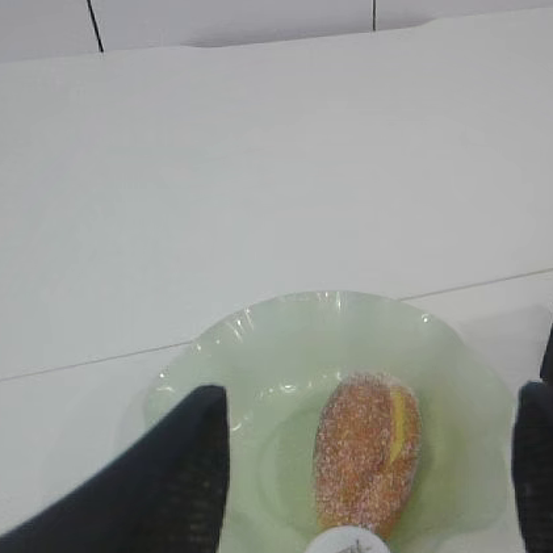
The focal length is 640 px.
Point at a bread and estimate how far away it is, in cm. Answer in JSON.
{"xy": [368, 428], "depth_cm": 36.1}
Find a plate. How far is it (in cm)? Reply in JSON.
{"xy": [281, 353], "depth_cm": 45.1}
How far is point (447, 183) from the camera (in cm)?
67.0
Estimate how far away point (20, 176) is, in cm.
67.6
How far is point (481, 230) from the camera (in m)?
0.61
